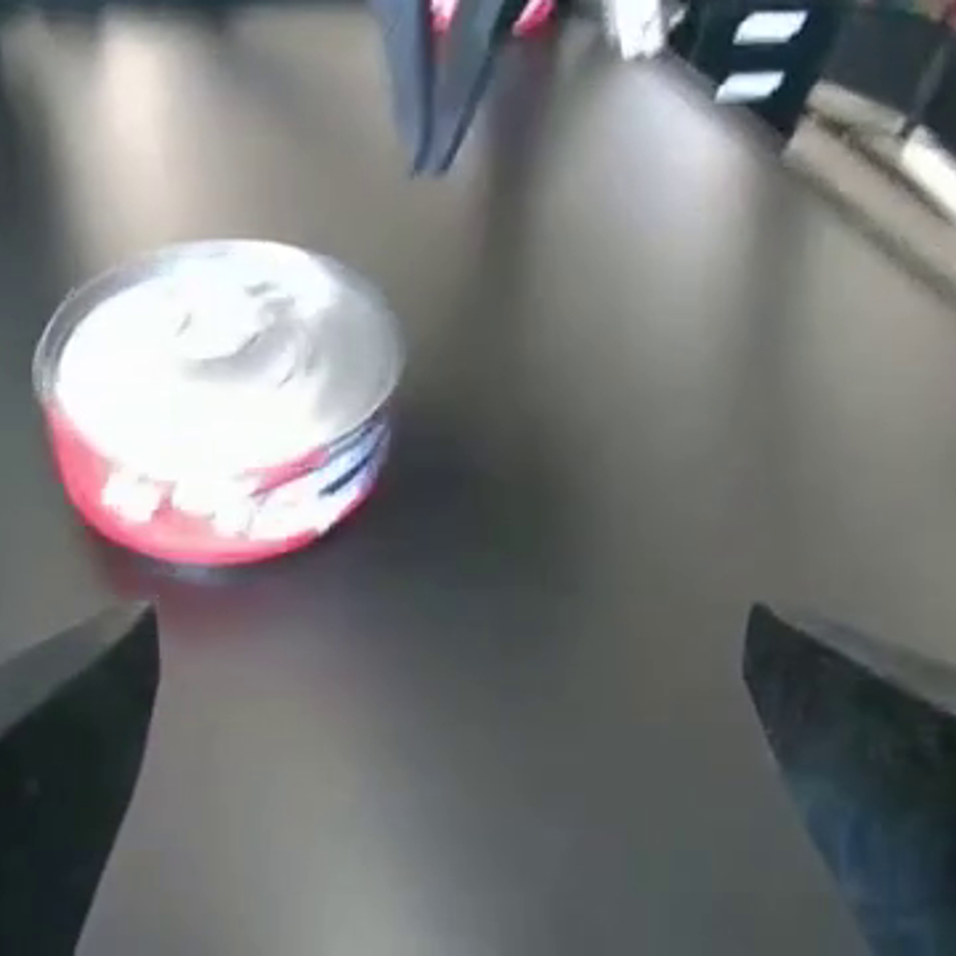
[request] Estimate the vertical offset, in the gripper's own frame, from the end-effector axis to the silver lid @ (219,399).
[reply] 0.4 inches up
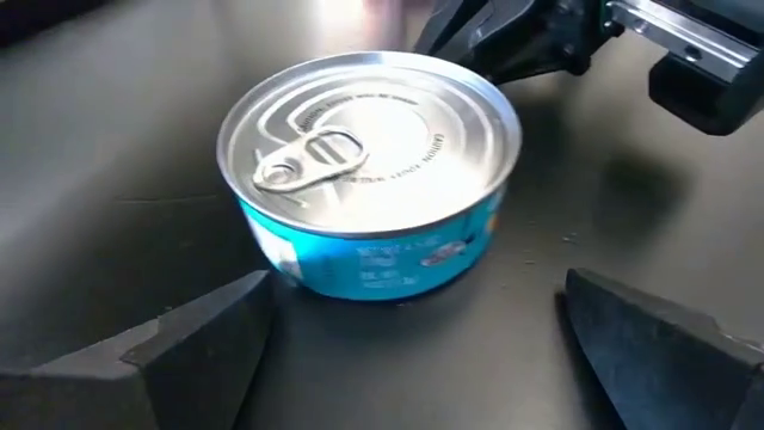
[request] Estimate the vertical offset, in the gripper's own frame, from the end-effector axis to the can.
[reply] 1.2 inches up
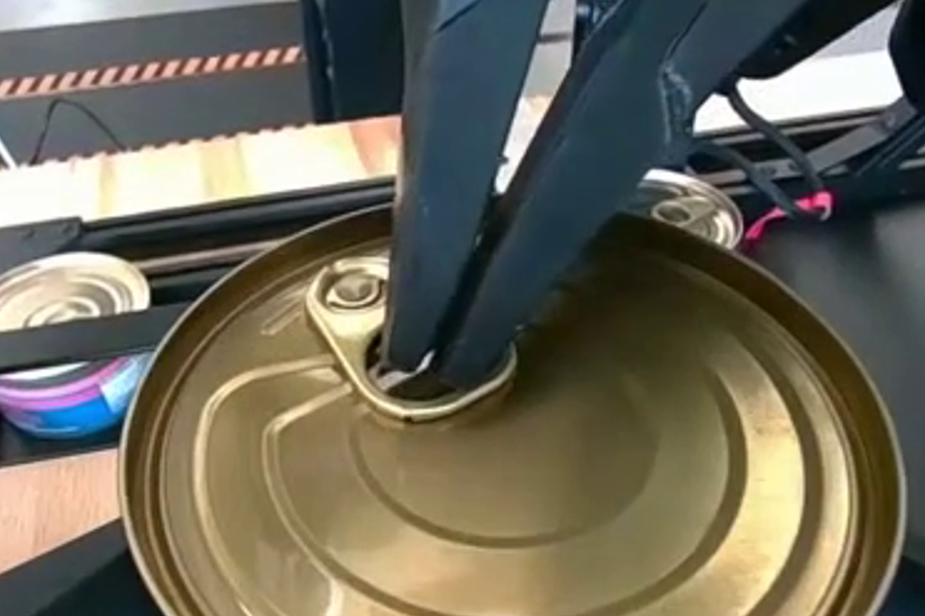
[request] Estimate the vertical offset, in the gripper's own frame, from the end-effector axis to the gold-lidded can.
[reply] 0.4 inches up
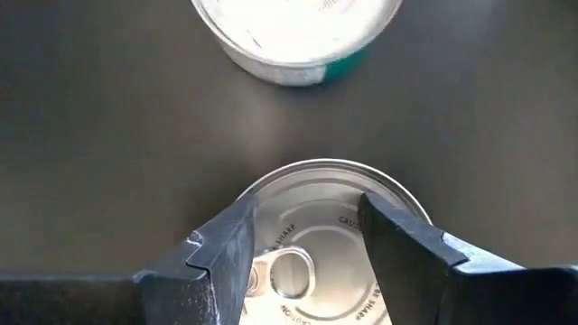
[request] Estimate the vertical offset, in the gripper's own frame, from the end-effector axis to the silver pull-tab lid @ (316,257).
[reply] 0.8 inches down
